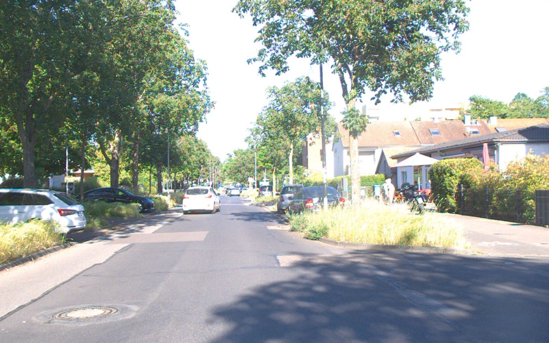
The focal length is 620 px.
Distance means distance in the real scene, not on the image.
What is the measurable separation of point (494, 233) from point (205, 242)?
788 centimetres

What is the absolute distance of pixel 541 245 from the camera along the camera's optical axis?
14332 millimetres

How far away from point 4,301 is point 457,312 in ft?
19.3

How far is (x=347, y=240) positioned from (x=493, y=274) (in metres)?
6.01

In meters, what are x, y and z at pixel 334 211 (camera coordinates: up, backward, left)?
(-1.27, -20.93, -2.01)

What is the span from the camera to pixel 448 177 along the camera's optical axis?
87.5 feet

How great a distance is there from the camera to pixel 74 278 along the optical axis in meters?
10.4

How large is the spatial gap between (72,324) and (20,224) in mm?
8702

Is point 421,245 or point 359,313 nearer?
point 359,313

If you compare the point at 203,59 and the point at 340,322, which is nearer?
the point at 340,322

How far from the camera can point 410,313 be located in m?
7.21

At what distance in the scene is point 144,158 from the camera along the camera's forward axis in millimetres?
55828

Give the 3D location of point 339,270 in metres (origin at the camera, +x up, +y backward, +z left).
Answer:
(-1.63, -10.75, -1.12)

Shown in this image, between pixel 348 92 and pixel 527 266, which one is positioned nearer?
pixel 527 266

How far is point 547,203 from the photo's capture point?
752 inches

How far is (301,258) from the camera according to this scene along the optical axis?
1257cm

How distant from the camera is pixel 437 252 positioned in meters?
13.5

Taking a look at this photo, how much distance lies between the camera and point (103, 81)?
1062 inches

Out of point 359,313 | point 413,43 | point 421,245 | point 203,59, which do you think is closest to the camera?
point 359,313

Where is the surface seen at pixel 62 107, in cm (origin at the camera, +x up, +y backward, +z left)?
(225, -2289, 792)

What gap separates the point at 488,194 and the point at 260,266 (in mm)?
14638

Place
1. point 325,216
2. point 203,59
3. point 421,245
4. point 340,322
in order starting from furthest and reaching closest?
point 203,59, point 325,216, point 421,245, point 340,322

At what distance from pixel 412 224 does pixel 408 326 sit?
929cm
